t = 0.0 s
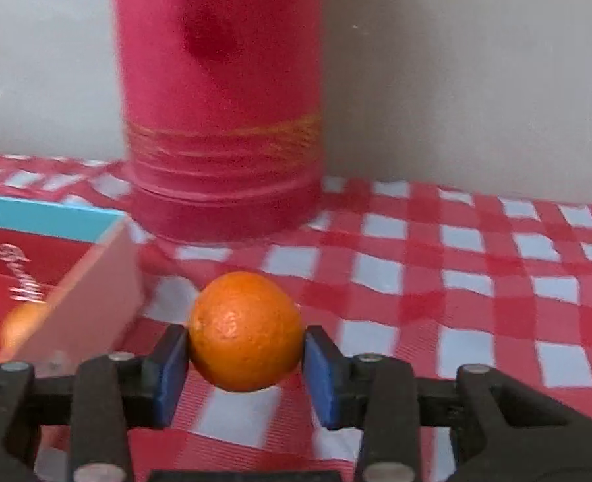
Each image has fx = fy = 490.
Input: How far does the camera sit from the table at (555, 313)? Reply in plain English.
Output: That's 25.3 centimetres.
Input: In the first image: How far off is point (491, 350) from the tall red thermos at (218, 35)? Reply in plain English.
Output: Roughly 21.8 centimetres in a straight line.
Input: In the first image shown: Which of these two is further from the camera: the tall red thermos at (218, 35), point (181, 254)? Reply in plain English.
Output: Farther: point (181, 254)
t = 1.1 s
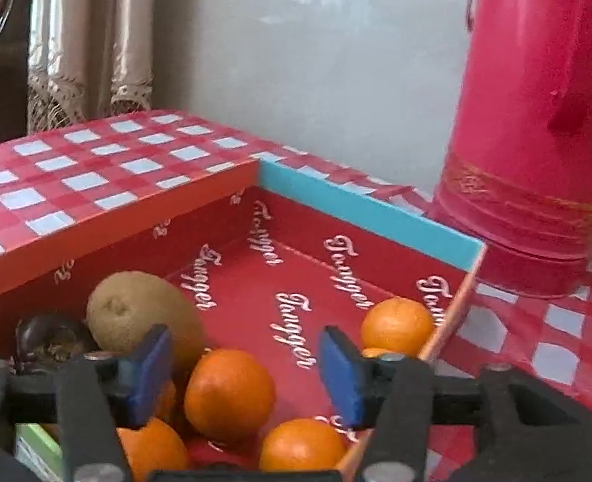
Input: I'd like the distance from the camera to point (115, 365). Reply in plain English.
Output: Around 9.7 centimetres.
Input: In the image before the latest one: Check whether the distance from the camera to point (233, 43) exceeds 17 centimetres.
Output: Yes.
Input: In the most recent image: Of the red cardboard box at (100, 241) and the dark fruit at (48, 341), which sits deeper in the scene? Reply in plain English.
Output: That would be the red cardboard box.
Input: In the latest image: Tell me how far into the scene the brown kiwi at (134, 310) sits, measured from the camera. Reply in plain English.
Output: Looks like 18.6 centimetres.
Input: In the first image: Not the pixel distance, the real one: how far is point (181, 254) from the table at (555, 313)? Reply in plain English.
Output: That's roughly 22.9 centimetres.
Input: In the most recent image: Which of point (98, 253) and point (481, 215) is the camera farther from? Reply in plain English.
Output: It would be point (481, 215).
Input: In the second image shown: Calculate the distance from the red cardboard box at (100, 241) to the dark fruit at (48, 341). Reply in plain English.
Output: 6.7 centimetres
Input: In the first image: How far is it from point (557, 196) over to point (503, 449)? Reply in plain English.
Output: Estimated: 39.9 centimetres.
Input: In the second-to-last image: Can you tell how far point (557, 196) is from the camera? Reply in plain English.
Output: 39.7 centimetres, roughly.
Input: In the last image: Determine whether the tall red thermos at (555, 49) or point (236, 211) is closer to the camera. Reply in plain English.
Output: Looks like the tall red thermos at (555, 49).
